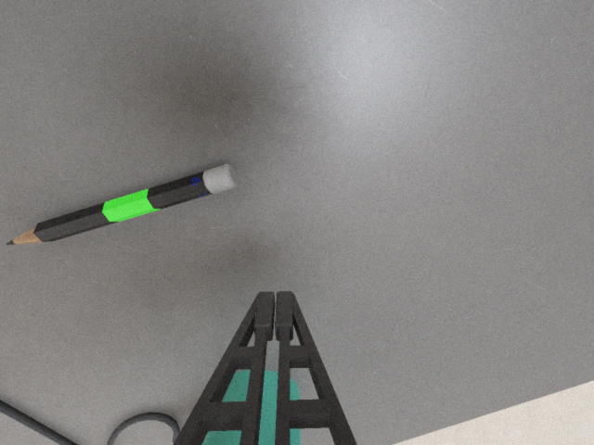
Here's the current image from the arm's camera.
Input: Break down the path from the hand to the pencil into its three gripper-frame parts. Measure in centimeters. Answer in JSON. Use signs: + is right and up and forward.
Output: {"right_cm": -6.6, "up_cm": 2.2, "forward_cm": 3.6}
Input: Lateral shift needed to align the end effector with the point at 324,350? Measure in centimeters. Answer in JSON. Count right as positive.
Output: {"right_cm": 2.9}
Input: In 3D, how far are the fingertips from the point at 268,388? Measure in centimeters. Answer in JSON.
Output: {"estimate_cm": 13.1}
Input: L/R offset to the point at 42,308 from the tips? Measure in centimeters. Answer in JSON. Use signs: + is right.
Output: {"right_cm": -15.2}
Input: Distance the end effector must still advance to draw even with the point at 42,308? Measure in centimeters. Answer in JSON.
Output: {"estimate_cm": 4.6}
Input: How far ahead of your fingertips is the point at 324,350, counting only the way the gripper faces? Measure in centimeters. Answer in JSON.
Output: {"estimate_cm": 4.6}
